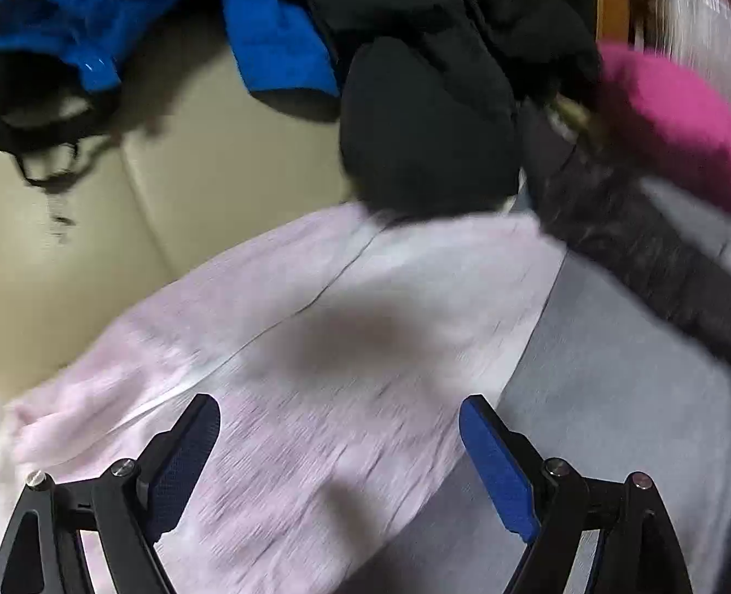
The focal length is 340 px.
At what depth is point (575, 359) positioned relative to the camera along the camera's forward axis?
0.18m

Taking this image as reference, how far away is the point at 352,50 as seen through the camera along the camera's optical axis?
0.23 meters

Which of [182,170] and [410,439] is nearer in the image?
[410,439]

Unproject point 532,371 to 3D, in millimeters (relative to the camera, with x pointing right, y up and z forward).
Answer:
(99, -43, 177)

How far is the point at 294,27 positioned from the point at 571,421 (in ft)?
1.11

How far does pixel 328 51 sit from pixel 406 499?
0.31 metres

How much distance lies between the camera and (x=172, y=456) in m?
0.07

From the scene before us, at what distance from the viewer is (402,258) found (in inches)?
9.84

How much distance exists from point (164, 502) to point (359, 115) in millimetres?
276

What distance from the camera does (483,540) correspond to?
0.11 meters

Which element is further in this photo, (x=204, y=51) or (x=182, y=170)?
(x=182, y=170)

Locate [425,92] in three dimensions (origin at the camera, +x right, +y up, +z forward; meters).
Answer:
(0.050, 0.158, 0.224)

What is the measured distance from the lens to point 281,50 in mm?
219

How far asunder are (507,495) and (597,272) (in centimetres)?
25.6

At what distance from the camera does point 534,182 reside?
0.27m

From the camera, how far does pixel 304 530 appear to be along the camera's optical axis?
0.420ft

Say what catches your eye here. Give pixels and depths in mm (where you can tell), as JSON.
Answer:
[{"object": "pink pillow", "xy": [684, 123]}, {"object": "cream cushions", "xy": [65, 260]}, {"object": "black strappy garment", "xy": [38, 112]}, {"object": "pale pink cloth", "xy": [284, 370], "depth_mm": 196}, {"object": "grey sheet", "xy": [613, 397], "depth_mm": 158}, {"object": "dark quilted coat", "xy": [667, 271]}]

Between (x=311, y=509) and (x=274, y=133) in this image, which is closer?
(x=311, y=509)
